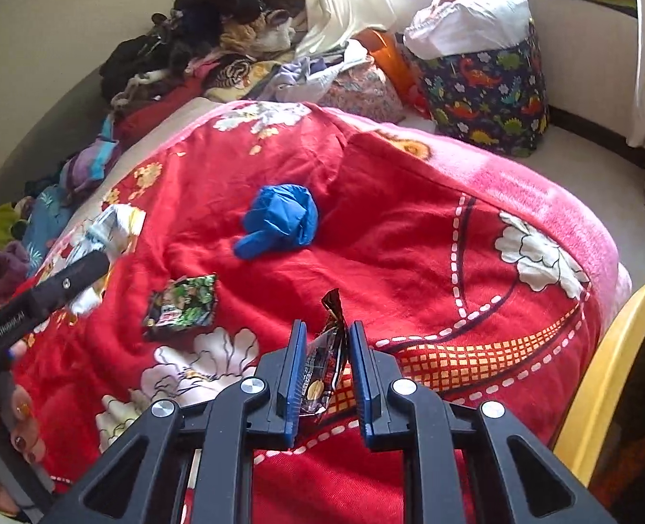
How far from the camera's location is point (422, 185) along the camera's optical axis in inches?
7.82

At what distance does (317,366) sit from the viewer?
0.11 metres

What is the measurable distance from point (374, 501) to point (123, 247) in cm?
21.8

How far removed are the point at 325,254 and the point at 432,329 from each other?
0.10 metres

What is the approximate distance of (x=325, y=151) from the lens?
265 mm

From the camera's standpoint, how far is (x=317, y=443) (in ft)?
0.43

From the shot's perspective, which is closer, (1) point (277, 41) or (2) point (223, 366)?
(2) point (223, 366)

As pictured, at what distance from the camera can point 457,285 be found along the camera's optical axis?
160 mm

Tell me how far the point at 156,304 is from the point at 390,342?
0.19 meters

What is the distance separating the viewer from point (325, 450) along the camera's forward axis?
126mm

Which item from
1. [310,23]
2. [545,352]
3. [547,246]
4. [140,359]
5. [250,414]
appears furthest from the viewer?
[310,23]

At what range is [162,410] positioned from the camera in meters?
0.07

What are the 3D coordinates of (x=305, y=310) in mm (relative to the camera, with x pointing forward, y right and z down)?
(179, -10, 30)

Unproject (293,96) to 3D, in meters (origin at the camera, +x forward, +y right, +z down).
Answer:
(1.122, -0.128, -0.714)

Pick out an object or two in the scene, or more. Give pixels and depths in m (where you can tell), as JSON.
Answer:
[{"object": "green snack packet", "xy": [184, 300], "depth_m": 0.211}, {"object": "yellow-rimmed bin", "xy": [626, 350]}, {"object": "crumpled blue glove", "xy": [282, 221], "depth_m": 0.213}, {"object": "dark candy wrapper", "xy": [327, 355], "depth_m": 0.117}, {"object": "dinosaur-print hamper", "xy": [488, 78], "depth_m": 0.695}, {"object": "blanket", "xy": [402, 240], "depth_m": 0.194}]

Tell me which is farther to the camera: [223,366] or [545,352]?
[223,366]

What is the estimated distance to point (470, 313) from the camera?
0.15 meters

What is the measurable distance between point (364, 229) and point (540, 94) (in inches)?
42.45
